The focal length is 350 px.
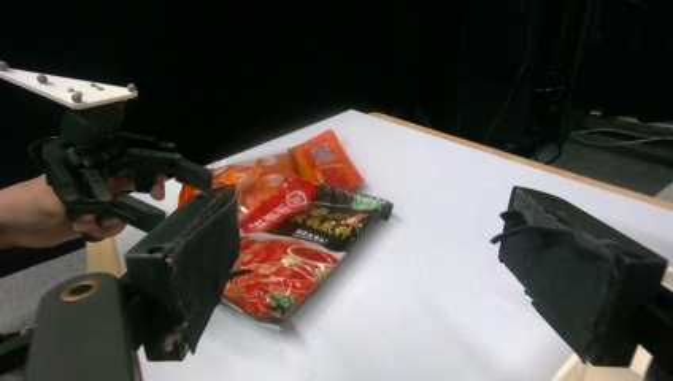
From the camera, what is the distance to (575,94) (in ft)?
4.703

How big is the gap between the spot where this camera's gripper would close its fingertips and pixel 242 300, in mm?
222

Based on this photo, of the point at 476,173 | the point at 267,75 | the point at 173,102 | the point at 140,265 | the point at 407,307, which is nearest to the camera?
the point at 140,265

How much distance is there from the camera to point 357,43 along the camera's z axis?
4.841ft

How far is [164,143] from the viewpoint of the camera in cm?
35.1

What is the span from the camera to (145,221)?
268 mm

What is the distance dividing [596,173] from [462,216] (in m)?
1.453

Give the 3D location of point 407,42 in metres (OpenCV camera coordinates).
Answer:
(0.316, -0.652, 1.501)

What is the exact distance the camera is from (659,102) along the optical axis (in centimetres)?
166.3

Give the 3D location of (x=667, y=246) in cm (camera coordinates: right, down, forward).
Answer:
(31.1, 5.2, 32.1)

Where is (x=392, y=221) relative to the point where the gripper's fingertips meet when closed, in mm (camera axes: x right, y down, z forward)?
(60, 28, 301)

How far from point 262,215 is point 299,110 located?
3.493 ft

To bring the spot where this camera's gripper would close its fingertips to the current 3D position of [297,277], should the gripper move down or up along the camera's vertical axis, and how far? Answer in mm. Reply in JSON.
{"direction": "down", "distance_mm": 69}

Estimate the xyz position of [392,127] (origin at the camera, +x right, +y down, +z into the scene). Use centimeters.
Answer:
(10.9, -11.9, 64.7)

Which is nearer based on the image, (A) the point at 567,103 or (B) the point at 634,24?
(A) the point at 567,103

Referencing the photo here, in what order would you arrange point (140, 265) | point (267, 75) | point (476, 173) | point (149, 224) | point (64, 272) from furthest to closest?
point (64, 272)
point (267, 75)
point (476, 173)
point (149, 224)
point (140, 265)

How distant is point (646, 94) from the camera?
168.7cm

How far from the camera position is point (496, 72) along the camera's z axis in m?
1.427

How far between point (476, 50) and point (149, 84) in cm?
122.0

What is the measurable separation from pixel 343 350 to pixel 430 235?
16.3 centimetres

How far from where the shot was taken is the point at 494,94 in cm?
147.9

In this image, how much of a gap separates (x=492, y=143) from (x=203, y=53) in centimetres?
130.1

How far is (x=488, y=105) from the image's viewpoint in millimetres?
1515

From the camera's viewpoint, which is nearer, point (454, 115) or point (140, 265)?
point (140, 265)

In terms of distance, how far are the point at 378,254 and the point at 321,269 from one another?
7.5 centimetres

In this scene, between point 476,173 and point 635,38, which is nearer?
point 476,173

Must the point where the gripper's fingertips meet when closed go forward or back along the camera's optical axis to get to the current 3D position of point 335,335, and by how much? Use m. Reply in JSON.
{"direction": "forward", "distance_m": 0.180}
